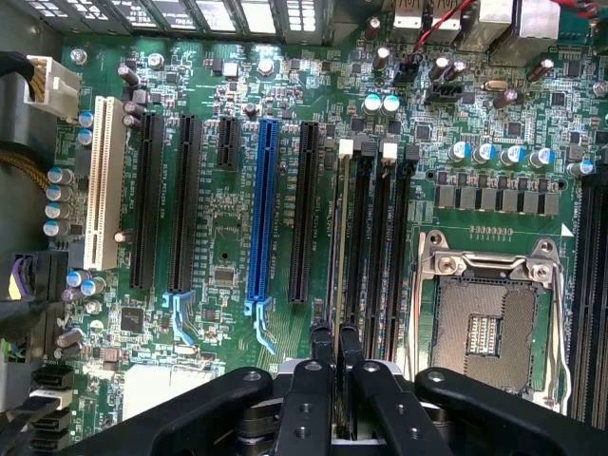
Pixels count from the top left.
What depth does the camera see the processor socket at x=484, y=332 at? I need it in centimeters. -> Close to 18.7 cm.
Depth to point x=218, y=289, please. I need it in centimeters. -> Somewhere near 19.4 cm.
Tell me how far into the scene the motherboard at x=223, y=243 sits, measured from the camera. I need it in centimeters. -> It's about 19.4 cm away.
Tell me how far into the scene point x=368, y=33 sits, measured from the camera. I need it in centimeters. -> 18.6 cm or so.
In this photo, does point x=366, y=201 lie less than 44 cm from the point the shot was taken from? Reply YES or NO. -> YES
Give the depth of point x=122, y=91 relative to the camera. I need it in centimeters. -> Point x=122, y=91 sits about 19.5 cm away.
